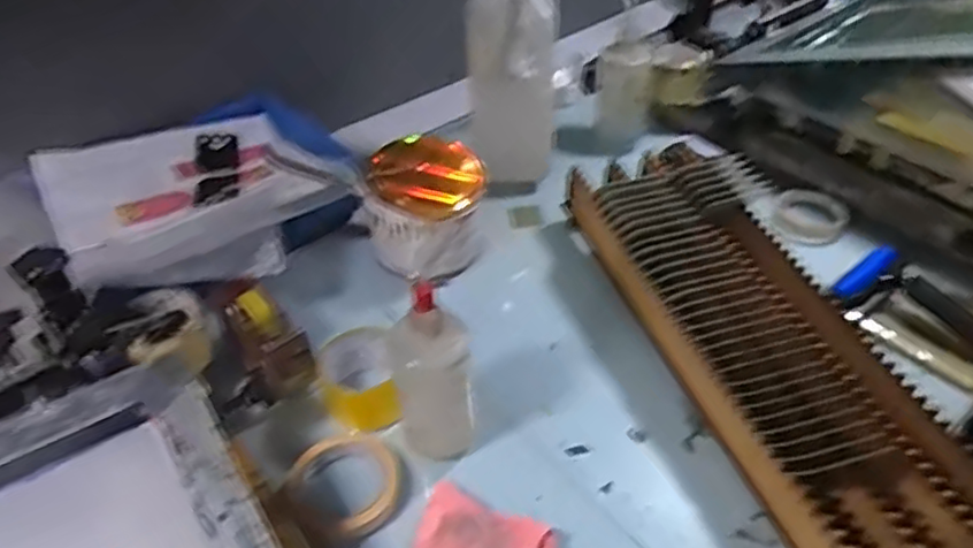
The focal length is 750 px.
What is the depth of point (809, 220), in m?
0.952
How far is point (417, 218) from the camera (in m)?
0.863
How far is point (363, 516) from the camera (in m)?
0.671
